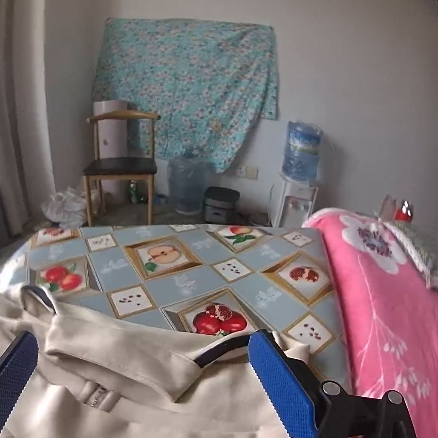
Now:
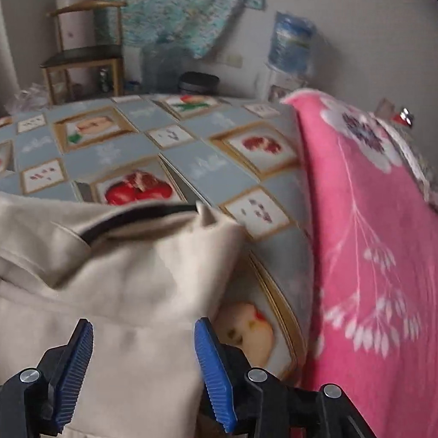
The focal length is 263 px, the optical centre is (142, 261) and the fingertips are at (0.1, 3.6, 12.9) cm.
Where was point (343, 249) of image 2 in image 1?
[369, 348]
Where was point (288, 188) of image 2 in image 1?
[328, 310]
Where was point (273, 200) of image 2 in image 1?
[319, 322]
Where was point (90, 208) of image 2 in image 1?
[193, 337]
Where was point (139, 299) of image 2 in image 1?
[246, 406]
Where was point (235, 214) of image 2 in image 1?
[295, 336]
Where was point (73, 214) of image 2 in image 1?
[181, 342]
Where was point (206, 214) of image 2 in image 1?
[282, 342]
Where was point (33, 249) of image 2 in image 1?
[156, 370]
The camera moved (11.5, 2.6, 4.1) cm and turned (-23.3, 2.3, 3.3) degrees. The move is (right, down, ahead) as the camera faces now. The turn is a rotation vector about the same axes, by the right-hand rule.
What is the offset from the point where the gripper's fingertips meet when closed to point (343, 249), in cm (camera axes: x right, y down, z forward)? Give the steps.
Same point in image 1: (369, 348)
Lens distortion: too large to triangulate
Depth by eye: about 23.8 cm
Right of the camera: about 23.2 cm
Down from the camera: about -1.4 cm
From the fingertips = (right, down, depth) - fingertips = (23.2, -1.4, 23.8) - (0.1, 3.6, 12.9) = (23.1, -5.0, 10.9) cm
Between the fingers? no
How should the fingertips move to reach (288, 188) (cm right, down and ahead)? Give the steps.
Same point in image 1: (328, 310)
Lens distortion: too large to triangulate
Depth by eye: about 28.3 cm
Right of the camera: about 18.2 cm
Down from the camera: about -9.1 cm
From the fingertips = (right, down, depth) - fingertips = (18.2, -9.1, 28.3) - (0.1, 3.6, 12.9) = (18.1, -12.7, 15.4) cm
Between the fingers? no
